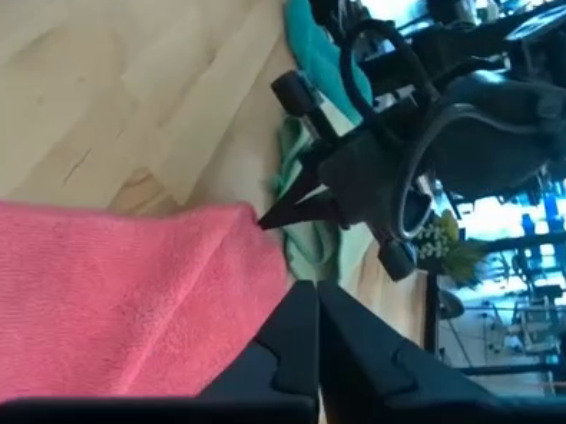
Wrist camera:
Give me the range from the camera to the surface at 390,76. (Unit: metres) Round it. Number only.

0.67

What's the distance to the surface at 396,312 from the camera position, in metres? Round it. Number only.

0.67

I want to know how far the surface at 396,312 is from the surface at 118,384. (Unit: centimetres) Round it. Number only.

49

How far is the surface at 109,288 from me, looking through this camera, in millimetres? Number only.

265

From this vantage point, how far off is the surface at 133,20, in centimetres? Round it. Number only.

33

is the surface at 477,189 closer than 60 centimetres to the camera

Yes.

